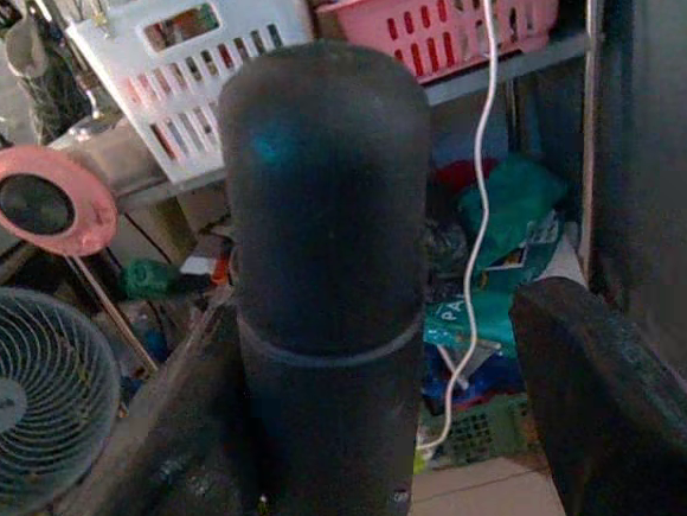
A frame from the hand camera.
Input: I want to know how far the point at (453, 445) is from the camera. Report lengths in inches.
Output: around 36.6 in
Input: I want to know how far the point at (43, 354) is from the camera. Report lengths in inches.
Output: around 23.4 in
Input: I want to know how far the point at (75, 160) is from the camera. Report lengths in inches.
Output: around 25.6 in
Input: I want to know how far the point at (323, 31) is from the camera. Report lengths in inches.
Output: around 23.6 in
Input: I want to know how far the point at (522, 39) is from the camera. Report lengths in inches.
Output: around 23.0 in
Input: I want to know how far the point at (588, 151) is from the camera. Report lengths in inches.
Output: around 26.0 in
